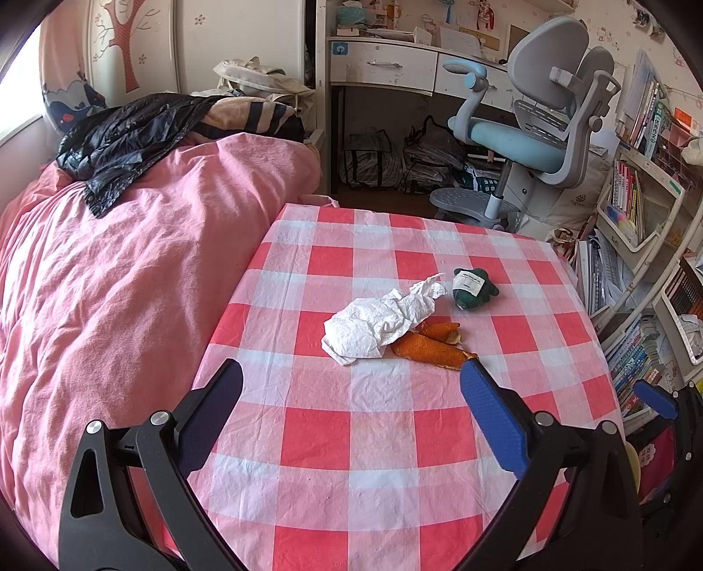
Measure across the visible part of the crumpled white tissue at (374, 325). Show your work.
Real size ≈ 12.2 cm
Opposite edges: (321, 342), (434, 307)
Size in pixels = √((434 − 321)² + (342 − 307)²) = 118 px
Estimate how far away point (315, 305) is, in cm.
29.1
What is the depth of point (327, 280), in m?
0.32
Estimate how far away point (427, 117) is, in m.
1.25
